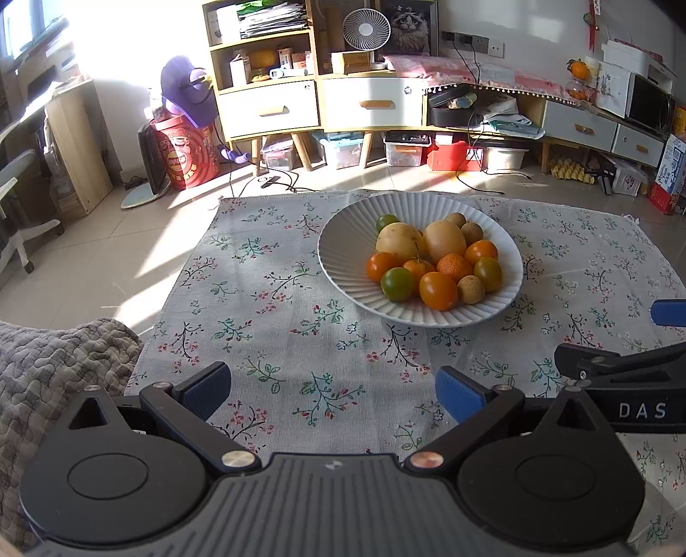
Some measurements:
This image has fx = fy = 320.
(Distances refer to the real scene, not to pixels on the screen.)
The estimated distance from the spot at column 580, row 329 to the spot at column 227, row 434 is 27.5 centimetres.
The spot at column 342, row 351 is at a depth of 21.2 centimetres.
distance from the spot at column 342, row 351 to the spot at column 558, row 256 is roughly 24.3 centimetres
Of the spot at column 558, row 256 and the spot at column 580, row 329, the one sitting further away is the spot at column 558, row 256.
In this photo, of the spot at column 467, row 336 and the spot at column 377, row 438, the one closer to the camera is the spot at column 377, row 438.
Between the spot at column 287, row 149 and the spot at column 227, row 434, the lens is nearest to the spot at column 227, row 434.
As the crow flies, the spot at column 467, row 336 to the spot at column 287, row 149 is 91.2 centimetres.
